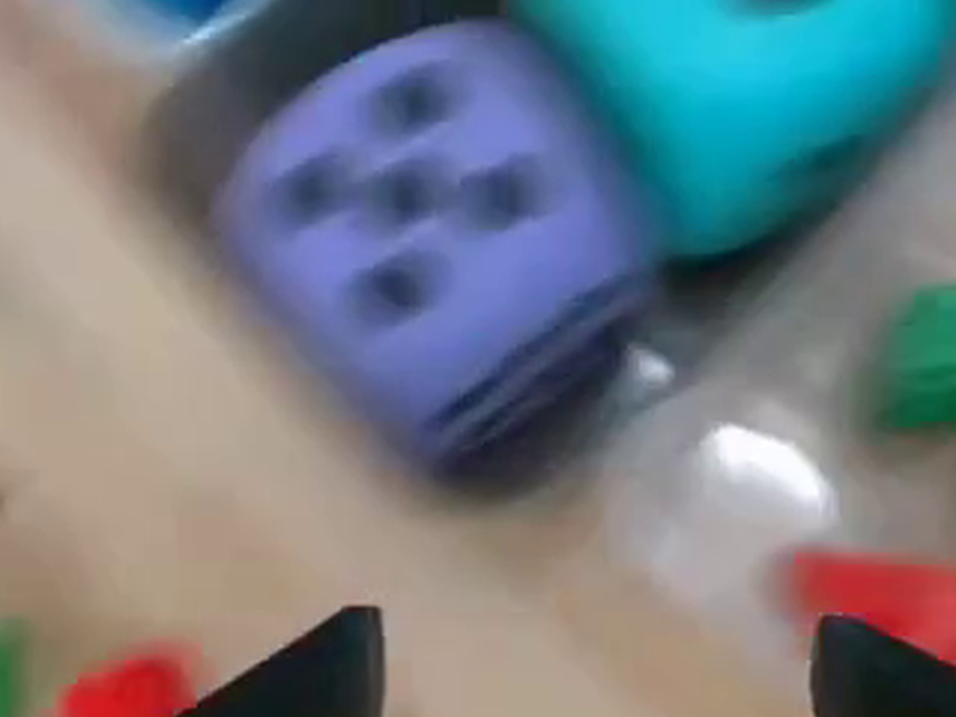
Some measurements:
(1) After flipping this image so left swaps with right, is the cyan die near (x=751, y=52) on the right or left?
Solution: Left.
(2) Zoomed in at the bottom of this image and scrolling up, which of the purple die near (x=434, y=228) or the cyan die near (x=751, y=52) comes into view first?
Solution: The purple die.
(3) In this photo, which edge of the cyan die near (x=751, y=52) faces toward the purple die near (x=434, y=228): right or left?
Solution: Left.
